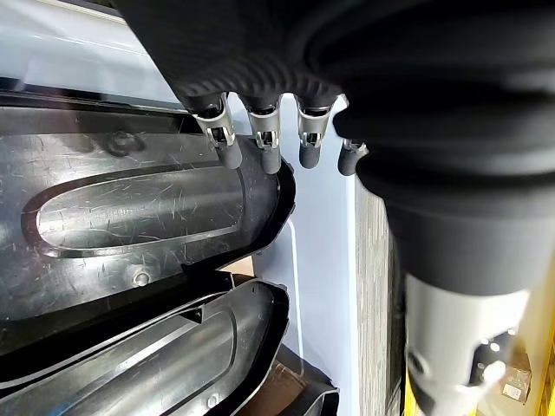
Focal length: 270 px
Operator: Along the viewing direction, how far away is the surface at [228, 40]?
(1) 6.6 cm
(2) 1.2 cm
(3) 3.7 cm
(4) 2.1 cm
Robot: 1
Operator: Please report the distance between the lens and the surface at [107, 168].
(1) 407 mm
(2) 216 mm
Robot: 2
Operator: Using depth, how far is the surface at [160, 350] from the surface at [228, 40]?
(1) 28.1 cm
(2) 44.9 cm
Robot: 1
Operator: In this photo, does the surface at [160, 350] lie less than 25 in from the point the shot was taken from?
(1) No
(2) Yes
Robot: 2
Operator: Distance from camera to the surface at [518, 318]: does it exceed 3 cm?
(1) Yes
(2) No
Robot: 1
